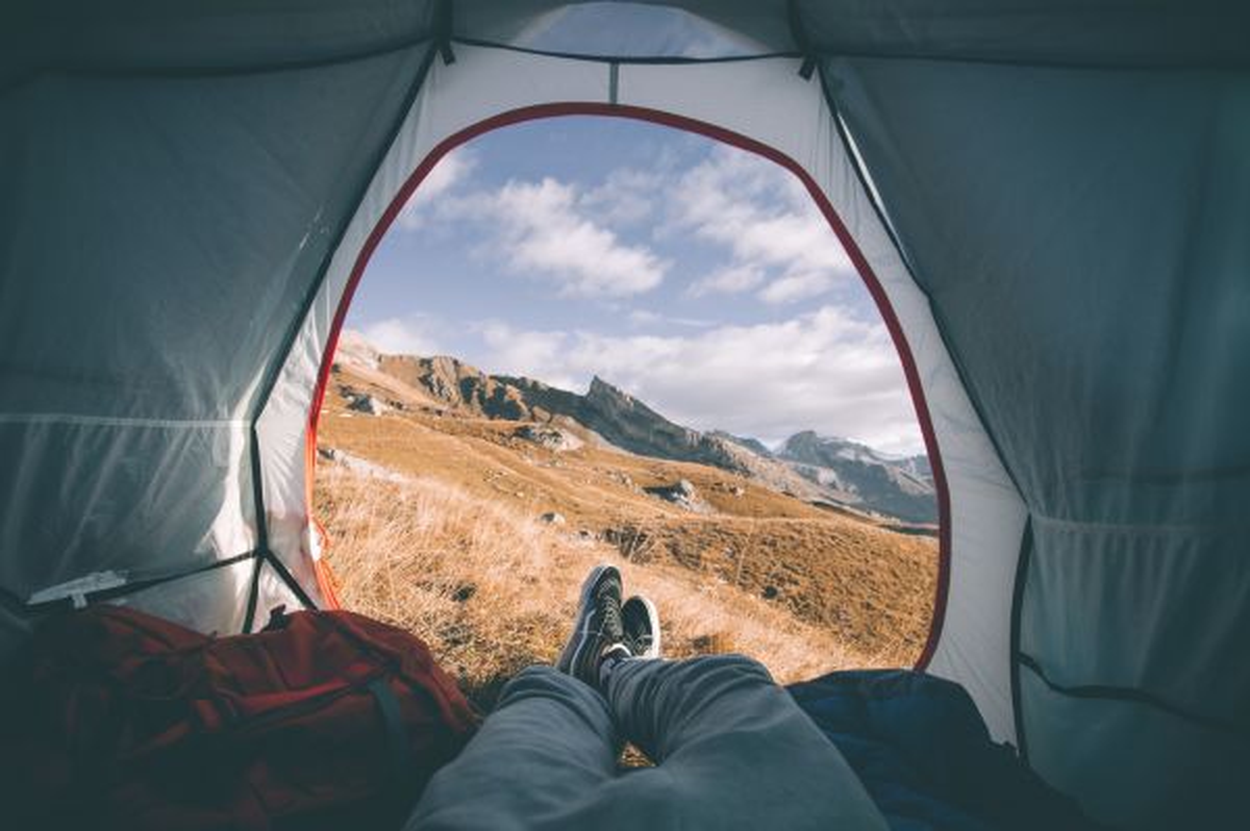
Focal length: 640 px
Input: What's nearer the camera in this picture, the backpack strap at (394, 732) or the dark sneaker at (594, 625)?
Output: the backpack strap
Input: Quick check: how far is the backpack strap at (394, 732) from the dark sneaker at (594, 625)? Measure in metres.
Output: roughly 0.581 m
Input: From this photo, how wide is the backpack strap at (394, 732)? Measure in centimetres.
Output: roughly 2.6 cm
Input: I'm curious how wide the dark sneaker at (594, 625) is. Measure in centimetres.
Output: roughly 11.3 cm
